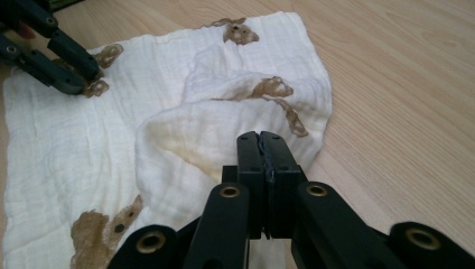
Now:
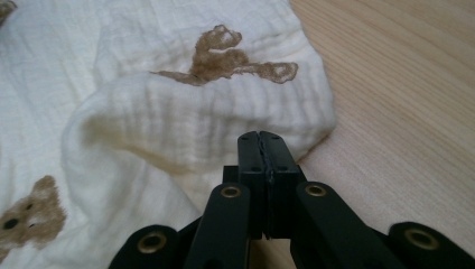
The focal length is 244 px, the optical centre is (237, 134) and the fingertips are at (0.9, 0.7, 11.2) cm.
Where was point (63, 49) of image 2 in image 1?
[162, 91]
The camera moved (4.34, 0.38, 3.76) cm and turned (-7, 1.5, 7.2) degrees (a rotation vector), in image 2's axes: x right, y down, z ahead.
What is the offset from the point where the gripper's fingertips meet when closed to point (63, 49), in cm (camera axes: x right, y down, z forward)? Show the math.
Same point in image 1: (162, 91)
Lens distortion: small
With the camera's turn undone = (162, 91) rotated by (7, -1.5, -7.2) degrees = (146, 70)
Disparity in x = 146 - 63 = 83 px
Pixels from centre = 146 - 237 = -91 px
Depth = (focal length * move right - pixels from centre * move ahead) / disparity = (244 * 4.34 - (-91) * 3.76) / 83 = (1058.96 - (-342.16)) / 83 = 1401.12 / 83 = 16.9 cm
Right of the camera = (x - centre x) * depth / focal length = (63 - 237) * 16.9 / 244 = -12.1 cm
Down from the camera = (y - centre y) * depth / focal length = (49 - 134) * 16.9 / 244 = -5.9 cm
From the fingertips = (right, down, depth) - fingertips = (-12.1, -5.9, 16.9) - (0.9, 0.7, 11.2) = (-13.0, -6.6, 5.7) cm
Would the fingertips close on that exact spot? no
